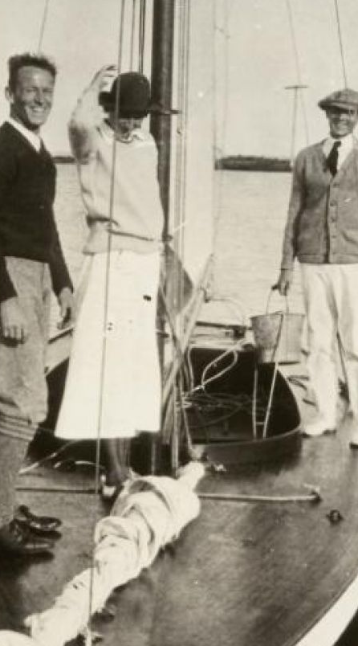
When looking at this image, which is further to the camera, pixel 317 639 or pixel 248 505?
pixel 248 505

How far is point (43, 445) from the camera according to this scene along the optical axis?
5.19m

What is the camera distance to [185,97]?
5220 millimetres

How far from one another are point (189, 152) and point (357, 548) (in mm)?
2361

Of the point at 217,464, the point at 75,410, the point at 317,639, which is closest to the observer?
the point at 317,639

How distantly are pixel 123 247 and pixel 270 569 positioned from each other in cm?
142

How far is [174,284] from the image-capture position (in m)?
4.84

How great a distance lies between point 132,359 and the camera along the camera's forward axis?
4.22m

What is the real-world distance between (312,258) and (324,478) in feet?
4.23

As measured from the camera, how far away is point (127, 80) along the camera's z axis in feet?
12.3

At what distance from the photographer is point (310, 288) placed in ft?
18.5

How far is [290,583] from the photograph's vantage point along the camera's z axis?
378cm

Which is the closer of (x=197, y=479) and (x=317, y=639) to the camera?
(x=317, y=639)

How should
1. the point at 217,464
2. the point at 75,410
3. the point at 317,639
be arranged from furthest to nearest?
the point at 217,464, the point at 75,410, the point at 317,639

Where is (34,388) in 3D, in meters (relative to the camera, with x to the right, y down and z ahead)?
(-0.55, 0.25, 3.69)

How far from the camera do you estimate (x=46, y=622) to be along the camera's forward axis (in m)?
2.99

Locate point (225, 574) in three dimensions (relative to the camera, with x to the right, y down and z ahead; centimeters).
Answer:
(18, 97, 383)

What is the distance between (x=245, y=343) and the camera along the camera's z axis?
24.1 ft

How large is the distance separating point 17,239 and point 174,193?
1719mm

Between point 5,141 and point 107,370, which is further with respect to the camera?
point 107,370

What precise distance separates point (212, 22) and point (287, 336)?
205cm

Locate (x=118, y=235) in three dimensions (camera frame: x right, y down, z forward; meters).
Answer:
(-0.25, -0.37, 4.06)

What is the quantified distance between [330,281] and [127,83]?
2.22 metres
